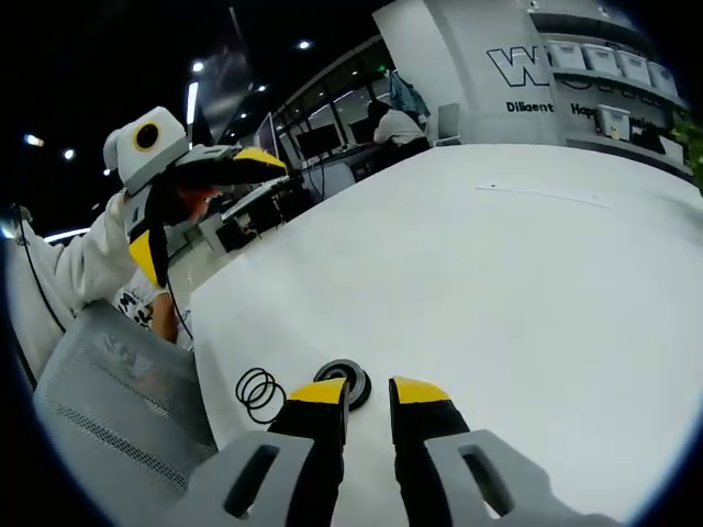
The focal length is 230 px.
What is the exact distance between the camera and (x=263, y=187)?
78.0cm

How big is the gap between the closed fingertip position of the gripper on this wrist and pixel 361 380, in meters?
0.031

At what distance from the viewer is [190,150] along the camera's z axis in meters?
0.163

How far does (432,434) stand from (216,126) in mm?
1124

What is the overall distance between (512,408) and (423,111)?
2588mm

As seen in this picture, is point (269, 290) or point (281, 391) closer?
point (281, 391)

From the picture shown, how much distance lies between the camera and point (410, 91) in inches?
72.48

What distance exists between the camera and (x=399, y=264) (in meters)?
0.287

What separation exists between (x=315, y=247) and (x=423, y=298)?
0.826 feet

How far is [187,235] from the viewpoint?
12.803 feet

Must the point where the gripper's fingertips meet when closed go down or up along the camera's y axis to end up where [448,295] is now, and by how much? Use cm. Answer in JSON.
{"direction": "up", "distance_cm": 3.7}

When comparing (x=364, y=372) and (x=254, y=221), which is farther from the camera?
(x=254, y=221)

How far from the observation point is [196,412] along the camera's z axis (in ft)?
0.614

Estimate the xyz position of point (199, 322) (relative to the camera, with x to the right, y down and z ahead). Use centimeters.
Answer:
(-29.4, 9.4, 34.5)

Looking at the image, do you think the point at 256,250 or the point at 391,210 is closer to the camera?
the point at 391,210

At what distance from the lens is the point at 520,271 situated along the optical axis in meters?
0.200

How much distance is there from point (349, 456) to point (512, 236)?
29.2 cm

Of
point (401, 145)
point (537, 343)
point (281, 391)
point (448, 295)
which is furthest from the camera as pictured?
point (401, 145)

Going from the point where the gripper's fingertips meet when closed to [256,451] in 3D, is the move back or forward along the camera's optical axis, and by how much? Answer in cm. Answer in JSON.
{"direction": "back", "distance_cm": 8.0}

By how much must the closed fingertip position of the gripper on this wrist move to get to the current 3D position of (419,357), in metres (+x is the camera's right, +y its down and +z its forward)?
(0.042, 0.007, 0.046)

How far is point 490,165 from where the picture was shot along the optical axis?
52.2cm

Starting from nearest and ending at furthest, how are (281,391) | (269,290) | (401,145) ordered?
(281,391) → (269,290) → (401,145)

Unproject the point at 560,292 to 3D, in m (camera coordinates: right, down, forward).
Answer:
(0.186, 0.021, 0.157)

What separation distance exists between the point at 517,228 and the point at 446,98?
2.385 metres

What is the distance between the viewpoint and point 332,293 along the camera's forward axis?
0.929ft

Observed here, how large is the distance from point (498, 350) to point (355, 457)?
0.421 ft

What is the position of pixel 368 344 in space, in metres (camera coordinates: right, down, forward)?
(0.007, 0.066, 0.201)
